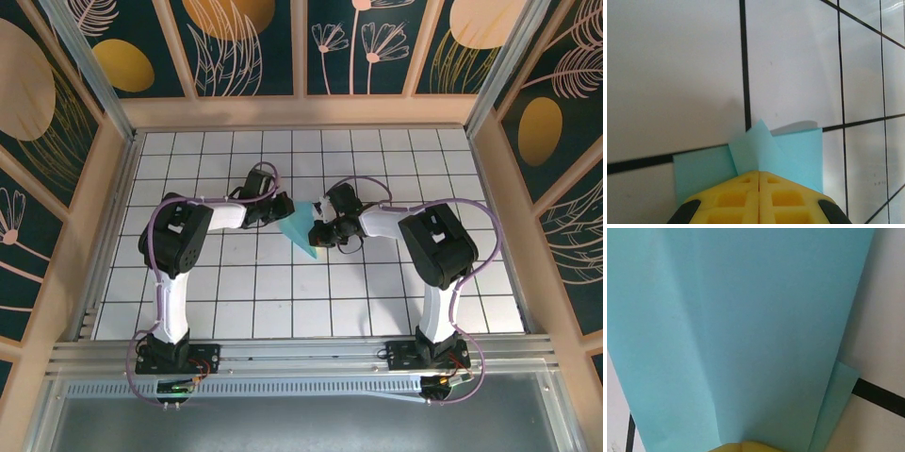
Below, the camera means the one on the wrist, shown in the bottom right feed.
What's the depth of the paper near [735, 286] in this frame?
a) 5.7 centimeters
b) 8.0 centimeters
b
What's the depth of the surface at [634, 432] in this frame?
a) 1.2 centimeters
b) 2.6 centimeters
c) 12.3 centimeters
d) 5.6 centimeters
c
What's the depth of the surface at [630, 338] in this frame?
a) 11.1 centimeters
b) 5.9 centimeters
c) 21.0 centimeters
a
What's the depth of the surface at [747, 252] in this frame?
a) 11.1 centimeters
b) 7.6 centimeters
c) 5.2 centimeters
b
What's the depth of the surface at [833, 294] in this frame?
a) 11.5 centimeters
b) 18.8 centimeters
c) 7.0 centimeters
c
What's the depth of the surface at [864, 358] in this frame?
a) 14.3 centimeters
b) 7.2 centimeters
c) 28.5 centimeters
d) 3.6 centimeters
b
